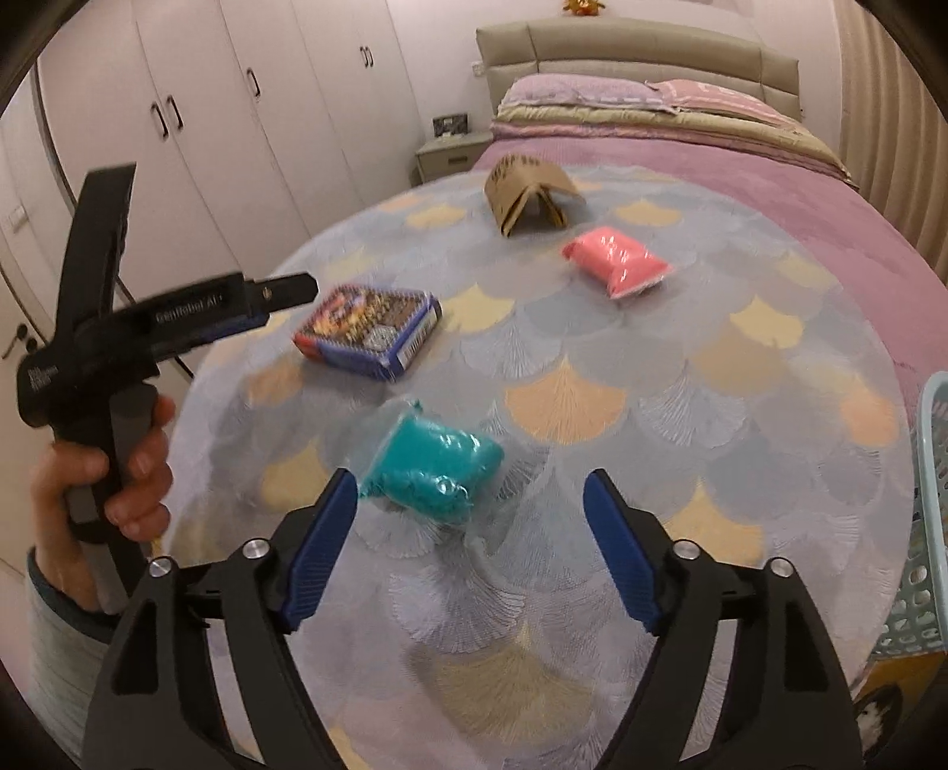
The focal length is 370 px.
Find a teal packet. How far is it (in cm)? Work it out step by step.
Location: (436, 471)
Endpoints: (413, 509), (452, 428)
Size in pixels = √((452 − 413)² + (509 − 428)²) = 90 px
True size ≈ 3.7 cm
Distance = focal length × true size ÷ size in pixels = 370 × 3.7 ÷ 90 = 15.2 cm
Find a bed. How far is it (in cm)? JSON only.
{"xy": [741, 148], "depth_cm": 94.9}
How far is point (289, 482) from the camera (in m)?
0.177
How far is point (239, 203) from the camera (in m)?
0.886
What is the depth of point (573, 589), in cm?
11.9
